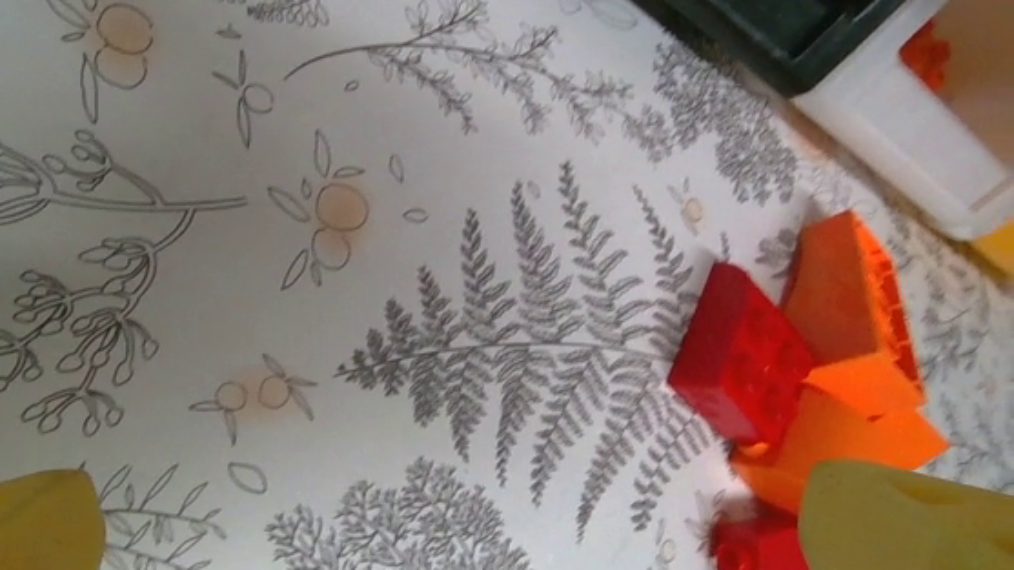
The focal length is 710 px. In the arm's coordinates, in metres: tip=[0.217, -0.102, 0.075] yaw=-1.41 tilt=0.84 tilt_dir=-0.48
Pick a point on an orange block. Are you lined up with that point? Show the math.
Orange block: at (825, 432)
Where the gripper would land, going straight down: (275, 454)
Error right in the picture ≈ 0.165 m
Error up in the picture ≈ -0.003 m
Picture right, in the arm's axes = (cos(yaw), sin(yaw)) = (cos(-1.41), sin(-1.41)) = (0.160, -0.987)
Picture up, in the arm's axes = (-sin(yaw), cos(yaw)) = (0.987, 0.160)
Move = error right × picture right + error up × picture up = 0.165 × (0.160, -0.987) + (-0.003) × (0.987, 0.160) = (0.023, -0.163) m
Goal = tip + move = (0.217, -0.102) + (0.023, -0.163) = (0.240, -0.265) m
Distance to move = √(0.023² + (-0.163)²) = 0.165 m
Lined up (within 0.02 m)? 0.165 ≥ 0.02, so no
